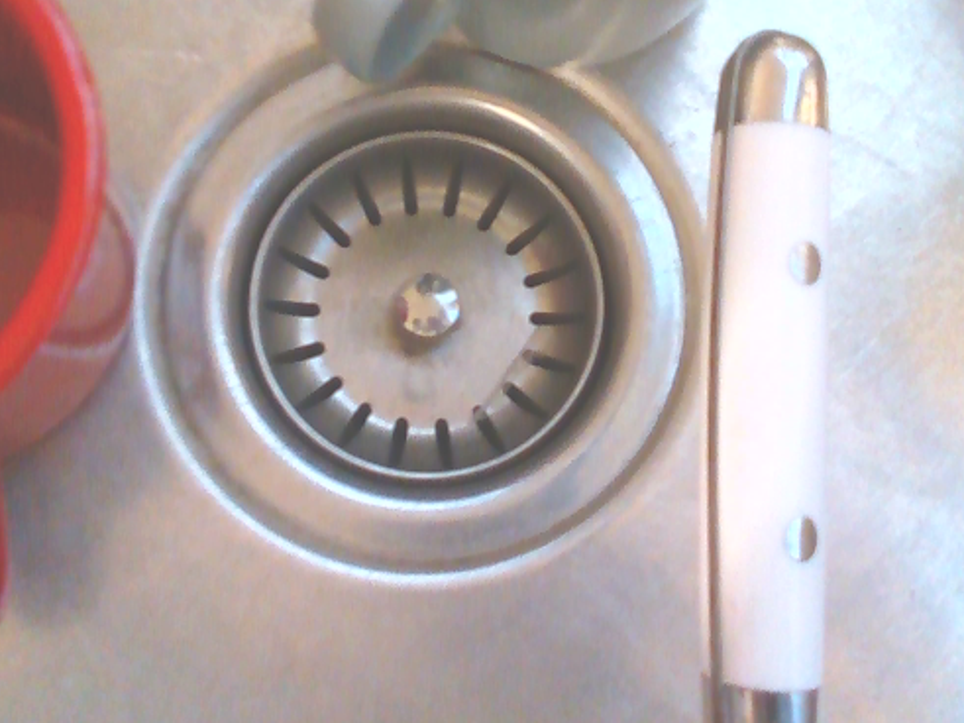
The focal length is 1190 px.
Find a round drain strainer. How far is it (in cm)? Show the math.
Position in the image: (427, 305)
Edge pixels: (252, 281), (602, 331)
Size in the image = sqrt((602 - 252)^2 + (331 - 281)^2) = 354 px
Actual size: about 7.9 cm
Distance = focal length * actual size / size in the image = 1190 * 7.9 / 354 = 26.6 cm
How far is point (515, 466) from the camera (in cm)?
26.0
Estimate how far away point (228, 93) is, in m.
0.27
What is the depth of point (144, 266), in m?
0.26
